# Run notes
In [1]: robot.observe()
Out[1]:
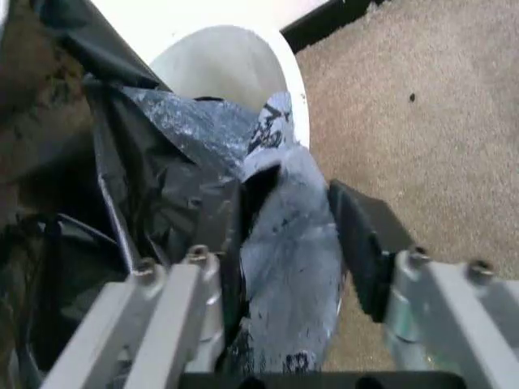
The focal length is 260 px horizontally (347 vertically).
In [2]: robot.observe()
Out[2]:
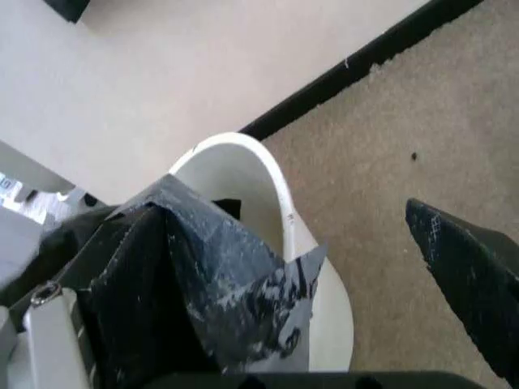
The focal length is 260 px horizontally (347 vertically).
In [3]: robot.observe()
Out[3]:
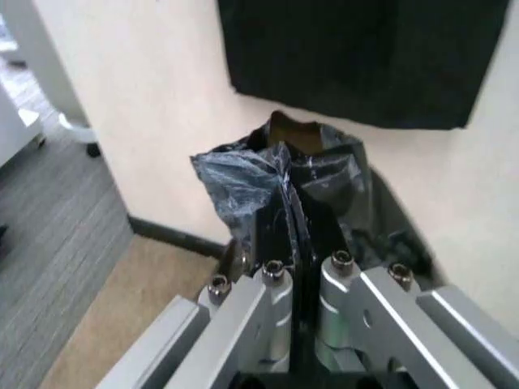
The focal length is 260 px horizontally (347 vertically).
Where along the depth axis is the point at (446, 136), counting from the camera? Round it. 0.34 metres
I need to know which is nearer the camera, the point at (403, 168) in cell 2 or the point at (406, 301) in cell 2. The point at (406, 301) in cell 2
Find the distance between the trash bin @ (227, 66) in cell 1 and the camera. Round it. 0.28 metres
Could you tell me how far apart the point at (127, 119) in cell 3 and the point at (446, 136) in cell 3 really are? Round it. 0.56 metres
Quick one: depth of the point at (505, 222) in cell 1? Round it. 0.32 metres
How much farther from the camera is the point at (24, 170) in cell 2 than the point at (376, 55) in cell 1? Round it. 0.53 metres
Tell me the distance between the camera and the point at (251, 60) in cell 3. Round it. 0.35 metres
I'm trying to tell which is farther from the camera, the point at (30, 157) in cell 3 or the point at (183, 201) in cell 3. The point at (30, 157) in cell 3
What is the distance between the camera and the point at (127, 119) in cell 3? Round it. 0.55 metres
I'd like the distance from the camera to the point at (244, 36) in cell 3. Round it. 0.34 metres
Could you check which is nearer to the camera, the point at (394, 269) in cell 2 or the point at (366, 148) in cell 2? The point at (394, 269) in cell 2
